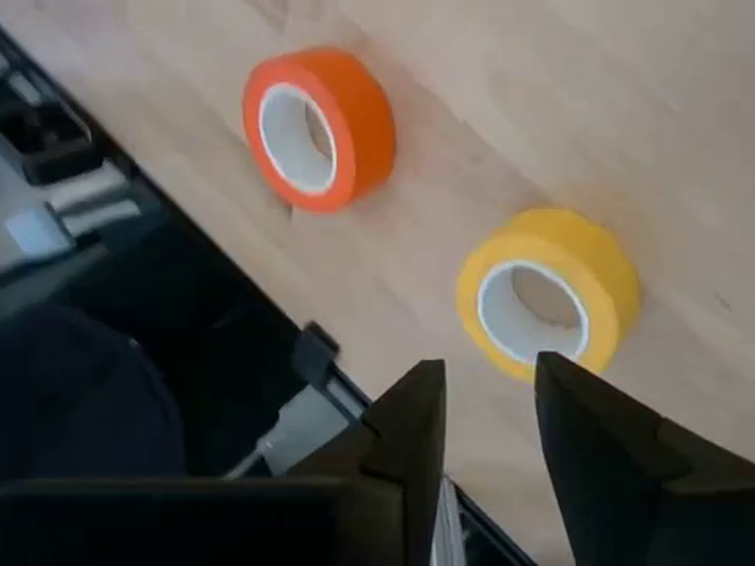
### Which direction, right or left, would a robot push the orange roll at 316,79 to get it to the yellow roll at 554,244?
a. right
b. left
a

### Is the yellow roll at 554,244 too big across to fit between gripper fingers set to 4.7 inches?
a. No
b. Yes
a

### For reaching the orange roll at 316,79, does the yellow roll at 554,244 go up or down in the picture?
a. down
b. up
b

